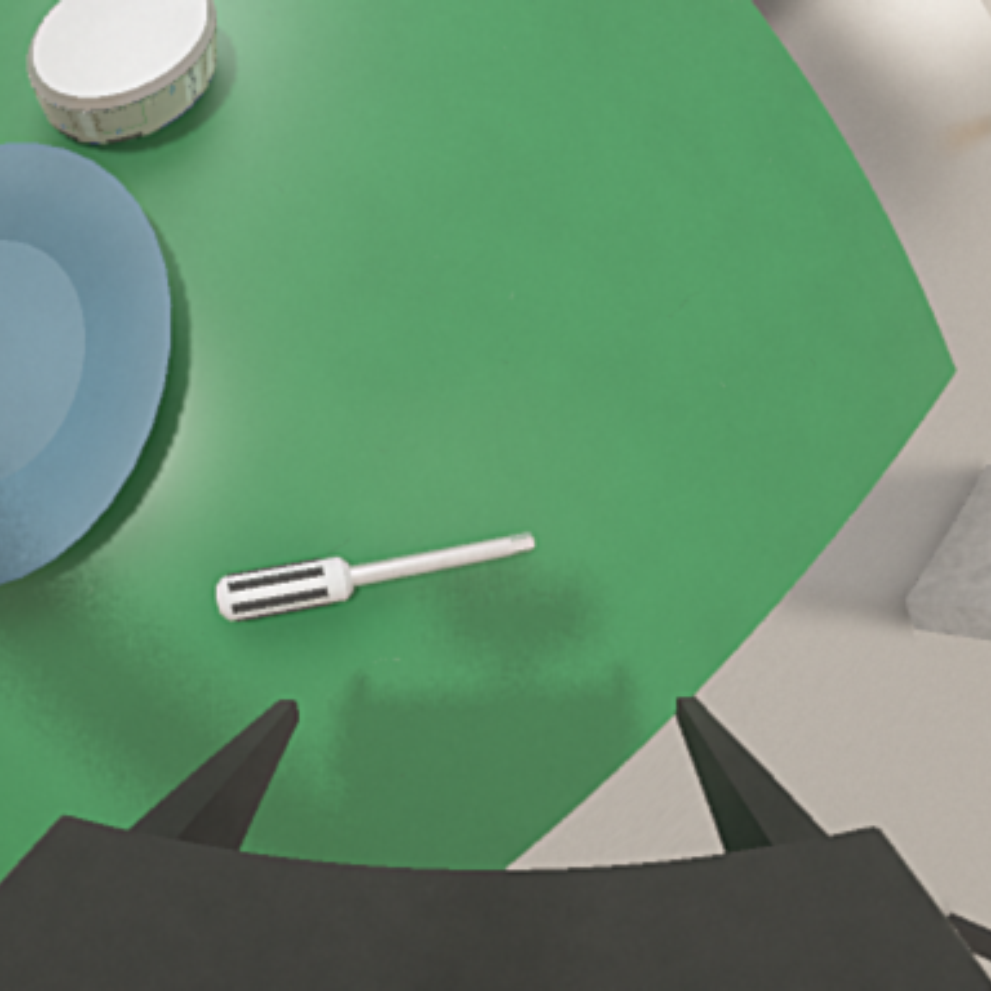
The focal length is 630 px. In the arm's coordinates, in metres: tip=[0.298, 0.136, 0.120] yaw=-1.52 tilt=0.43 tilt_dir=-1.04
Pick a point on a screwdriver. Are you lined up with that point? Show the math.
Screwdriver: pixel (339, 579)
Going straight down, the gripper lands at: (401, 636)
Offset right in the picture ≈ -0.027 m
Offset up in the picture ≈ 0.027 m
Picture right, in the arm's axes = (cos(yaw), sin(yaw)) = (cos(-1.52), sin(-1.52)) = (0.051, -0.999)
Picture up, in the arm's axes = (-sin(yaw), cos(yaw)) = (0.999, 0.051)
Move = offset right × picture right + offset up × picture up = -0.027 × (0.051, -0.999) + 0.027 × (0.999, 0.051) = (0.026, 0.028) m
New position = tip + move = (0.298, 0.136) + (0.026, 0.028) = (0.324, 0.164) m
Distance to move = √(0.026² + 0.028²) = 0.038 m
Lined up (within 0.02 m)? 0.038 ≥ 0.02, so no
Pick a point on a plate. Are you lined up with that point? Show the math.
Plate: pixel (6, 362)
Going straight down, the gripper lands at: (401, 636)
Offset right in the picture ≈ -0.165 m
Offset up in the picture ≈ 0.111 m
Picture right, in the arm's axes = (cos(yaw), sin(yaw)) = (cos(-1.52), sin(-1.52)) = (0.051, -0.999)
Picture up, in the arm's axes = (-sin(yaw), cos(yaw)) = (0.999, 0.051)
Move = offset right × picture right + offset up × picture up = -0.165 × (0.051, -0.999) + 0.111 × (0.999, 0.051) = (0.102, 0.170) m
New position = tip + move = (0.298, 0.136) + (0.102, 0.170) = (0.400, 0.306) m
Distance to move = √(0.102² + 0.170²) = 0.198 m
Lined up (within 0.02 m)? 0.198 ≥ 0.02, so no
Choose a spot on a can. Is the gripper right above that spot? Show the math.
Can: pixel (122, 65)
Going straight down, the gripper lands at: (401, 636)
Offset right in the picture ≈ -0.128 m
Offset up in the picture ≈ 0.228 m
Picture right, in the arm's axes = (cos(yaw), sin(yaw)) = (cos(-1.52), sin(-1.52)) = (0.051, -0.999)
Picture up, in the arm's axes = (-sin(yaw), cos(yaw)) = (0.999, 0.051)
Move = offset right × picture right + offset up × picture up = -0.128 × (0.051, -0.999) + 0.228 × (0.999, 0.051) = (0.221, 0.140) m
New position = tip + move = (0.298, 0.136) + (0.221, 0.140) = (0.519, 0.276) m
Distance to move = √(0.221² + 0.140²) = 0.262 m
Lined up (within 0.02 m)? 0.262 ≥ 0.02, so no
